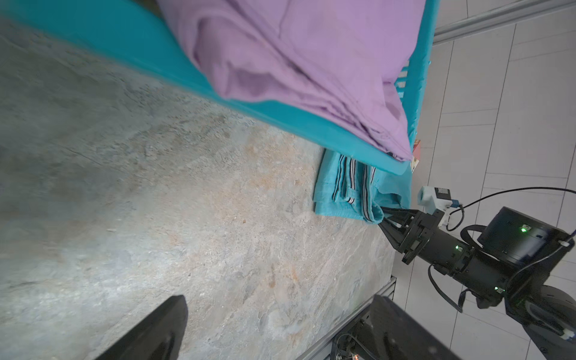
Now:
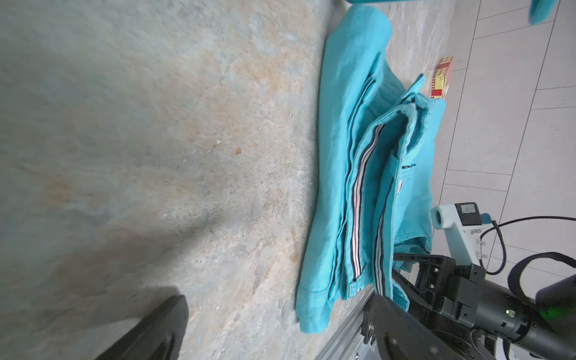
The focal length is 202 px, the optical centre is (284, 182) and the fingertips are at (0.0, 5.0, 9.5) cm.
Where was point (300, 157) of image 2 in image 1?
[280, 222]
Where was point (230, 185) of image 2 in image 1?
[237, 239]
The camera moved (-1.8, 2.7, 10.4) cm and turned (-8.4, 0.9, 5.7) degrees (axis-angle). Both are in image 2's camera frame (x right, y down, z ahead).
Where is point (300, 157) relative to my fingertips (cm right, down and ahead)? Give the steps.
Match in image 1: (280, 222)
Lens distortion: small, but non-square pixels can throw off triangulation
Depth ≈ 14.4 cm
Right of the camera = (x - centre x) × depth / focal length = (300 - 284) × 14.4 / 202 = 1.1 cm
Down from the camera = (y - centre y) × depth / focal length = (157 - 182) × 14.4 / 202 = -1.8 cm
From the fingertips = (right, down, depth) - fingertips = (1.1, -1.8, 14.4) - (0.0, 5.0, 9.5) = (1.1, -6.8, 4.9) cm
Between the fingers? no
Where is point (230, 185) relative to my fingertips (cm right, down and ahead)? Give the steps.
Match in image 1: (237, 239)
Lens distortion: small, but non-square pixels can throw off triangulation
Depth ≈ 10.7 cm
Right of the camera = (x - centre x) × depth / focal length = (230 - 284) × 10.7 / 202 = -2.9 cm
Down from the camera = (y - centre y) × depth / focal length = (185 - 182) × 10.7 / 202 = 0.2 cm
From the fingertips = (right, down, depth) - fingertips = (-2.9, 0.2, 10.7) - (0.0, 5.0, 9.5) = (-2.9, -4.8, 1.2) cm
Between the fingers? no
